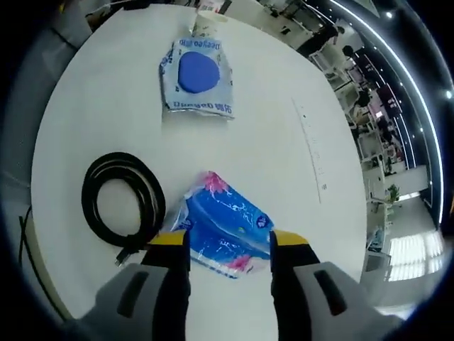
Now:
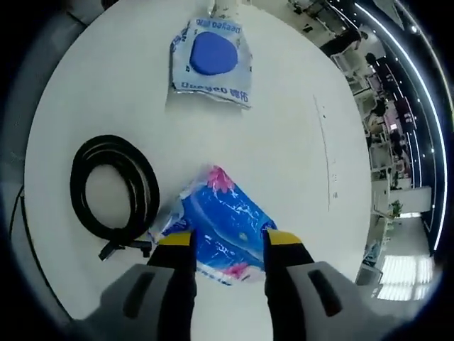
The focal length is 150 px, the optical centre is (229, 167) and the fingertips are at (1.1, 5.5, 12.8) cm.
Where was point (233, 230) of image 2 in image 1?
[232, 225]
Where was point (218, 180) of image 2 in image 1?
[213, 183]
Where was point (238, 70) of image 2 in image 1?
[221, 86]
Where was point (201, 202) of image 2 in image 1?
[202, 203]
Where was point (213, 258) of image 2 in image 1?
[217, 252]
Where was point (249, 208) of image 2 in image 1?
[243, 205]
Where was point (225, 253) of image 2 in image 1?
[228, 246]
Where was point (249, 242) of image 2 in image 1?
[247, 234]
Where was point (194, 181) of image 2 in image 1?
[193, 185]
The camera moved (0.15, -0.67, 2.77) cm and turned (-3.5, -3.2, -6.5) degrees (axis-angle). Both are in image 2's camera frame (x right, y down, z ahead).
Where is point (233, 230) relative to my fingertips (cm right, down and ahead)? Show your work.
In image 1: (232, 225)
Lens distortion: small
With the camera's turn undone = (232, 225) rotated by (3.5, 3.2, 6.5) degrees = (234, 215)
Disparity in y = 215 − 230 = -15 px
Pixels from centre = 215 − 167 = 48 px
Depth = (focal length × move down − pixels from centre × move ahead) ÷ disparity = (150 × (-0.67) − 48 × 2.77) ÷ (-15) = (-100.5 − 132.96) ÷ (-15) = -233.46 ÷ (-15) = 15.6 cm
Right of the camera ≈ 0.5 cm
Down from the camera ≈ 6.9 cm
From the fingertips = (right, down, depth) − fingertips = (0.5, 6.9, 15.6) − (1.1, 5.5, 12.8) = (-0.6, 1.4, 2.8) cm
Between the fingers? no
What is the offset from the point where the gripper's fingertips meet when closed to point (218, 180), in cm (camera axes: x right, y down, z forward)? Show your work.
In image 1: (213, 183)
Lens distortion: small
With the camera's turn undone = (213, 183) rotated by (3.5, 3.2, 6.5) degrees = (220, 172)
Disparity in y = 172 − 180 = -8 px, too small to triangulate
Depth ≈ 15.7 cm
Right of the camera = (x − centre x) × depth ÷ focal length = (218 − 229) × 15.7 ÷ 150 = -1.2 cm
Down from the camera = (y − centre y) × depth ÷ focal length = (180 − 167) × 15.7 ÷ 150 = 1.4 cm
From the fingertips = (right, down, depth) − fingertips = (-1.2, 1.4, 15.7) − (1.1, 5.5, 12.8) = (-2.3, -4.1, 2.9) cm
Between the fingers? no
